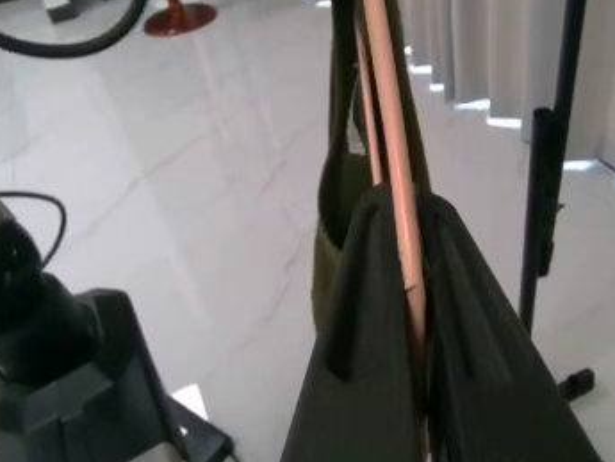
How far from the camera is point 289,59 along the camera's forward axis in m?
2.483

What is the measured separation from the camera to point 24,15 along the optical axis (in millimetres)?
3644

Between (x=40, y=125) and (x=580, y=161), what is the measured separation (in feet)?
7.022

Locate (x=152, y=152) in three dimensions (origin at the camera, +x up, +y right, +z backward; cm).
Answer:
(29.0, -56.6, -217.9)

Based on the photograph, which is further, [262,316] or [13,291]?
[262,316]

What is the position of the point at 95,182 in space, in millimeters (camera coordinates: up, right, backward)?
(172, -748, -2118)

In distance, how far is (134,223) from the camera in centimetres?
188.9

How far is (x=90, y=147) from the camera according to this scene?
2310 millimetres

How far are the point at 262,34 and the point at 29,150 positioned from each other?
1136mm

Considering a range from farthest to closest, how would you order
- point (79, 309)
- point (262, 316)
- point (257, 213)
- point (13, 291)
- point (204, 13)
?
point (204, 13) > point (257, 213) > point (262, 316) > point (79, 309) > point (13, 291)

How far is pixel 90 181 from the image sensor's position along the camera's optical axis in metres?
2.123

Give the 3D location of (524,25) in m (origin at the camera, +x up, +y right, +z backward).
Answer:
(0.601, 0.638, -1.637)

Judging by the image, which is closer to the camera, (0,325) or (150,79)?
(0,325)

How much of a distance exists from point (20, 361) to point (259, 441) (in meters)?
0.835

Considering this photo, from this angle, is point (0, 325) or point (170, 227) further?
point (170, 227)

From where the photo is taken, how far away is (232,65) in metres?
2.564

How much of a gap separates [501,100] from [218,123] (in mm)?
1044

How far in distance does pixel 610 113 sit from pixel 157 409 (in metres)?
1.535

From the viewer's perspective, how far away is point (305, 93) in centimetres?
225.2

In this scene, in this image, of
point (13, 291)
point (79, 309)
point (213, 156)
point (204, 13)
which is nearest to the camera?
point (13, 291)

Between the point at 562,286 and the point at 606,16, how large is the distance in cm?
69.8

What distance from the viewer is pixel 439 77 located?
83.99 inches

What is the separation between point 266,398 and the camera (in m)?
1.319
